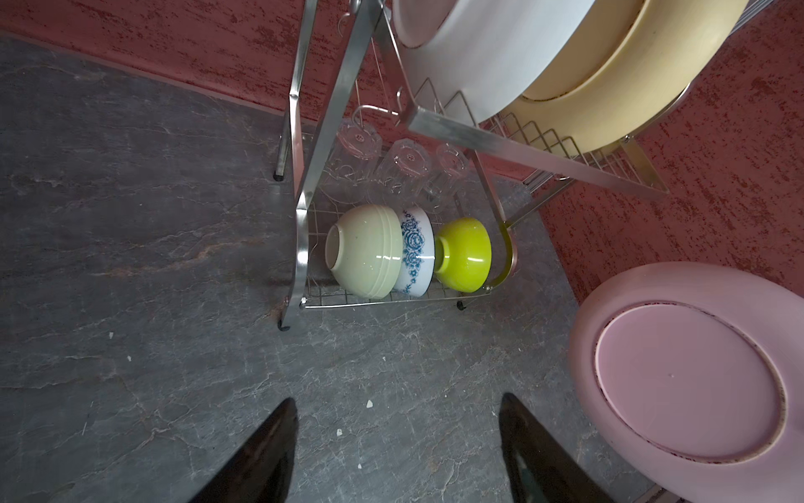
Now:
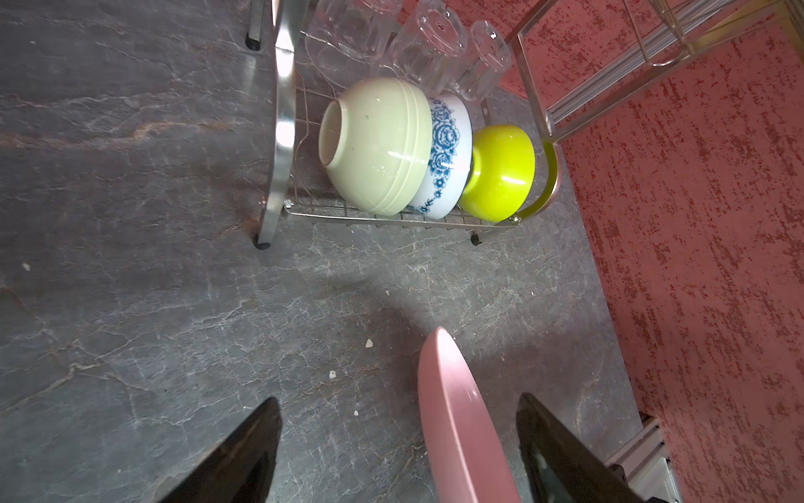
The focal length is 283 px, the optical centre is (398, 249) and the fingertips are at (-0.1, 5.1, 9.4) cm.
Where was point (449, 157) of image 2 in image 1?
[418, 255]
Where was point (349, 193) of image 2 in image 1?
[347, 286]
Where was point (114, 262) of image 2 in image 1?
[183, 350]
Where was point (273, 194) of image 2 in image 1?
[294, 296]
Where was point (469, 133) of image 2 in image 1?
[431, 236]
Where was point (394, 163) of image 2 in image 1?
[377, 262]
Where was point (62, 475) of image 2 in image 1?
out of view
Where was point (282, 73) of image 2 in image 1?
[300, 219]
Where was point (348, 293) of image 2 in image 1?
[351, 361]
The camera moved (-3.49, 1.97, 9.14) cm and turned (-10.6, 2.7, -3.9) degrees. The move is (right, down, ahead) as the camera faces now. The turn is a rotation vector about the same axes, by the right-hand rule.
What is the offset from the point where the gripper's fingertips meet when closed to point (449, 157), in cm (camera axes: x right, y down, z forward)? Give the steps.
In image 1: (418, 255)
Lens distortion: small, but non-square pixels can throw off triangulation
Depth by eye ≈ 24.9 cm
Right of the camera ≈ 4.5 cm
Down from the camera ≈ -7.6 cm
From the fingertips = (right, down, depth) - fingertips = (4.5, -7.6, 24.9) - (-0.1, 5.1, 9.4) = (4.6, -12.7, 15.5) cm
Is that point where the fingertips would close? no
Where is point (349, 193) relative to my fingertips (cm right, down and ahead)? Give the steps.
In image 1: (347, 286)
Lens distortion: small, but non-square pixels can throw off triangulation
Depth by eye ≈ 24.5 cm
Right of the camera ≈ -4.3 cm
Down from the camera ≈ -4.6 cm
From the fingertips = (right, down, depth) - fingertips = (-4.3, -4.6, 24.5) - (-0.1, 5.1, 9.4) = (-4.2, -9.7, 15.1) cm
Is that point where the fingertips would close? no
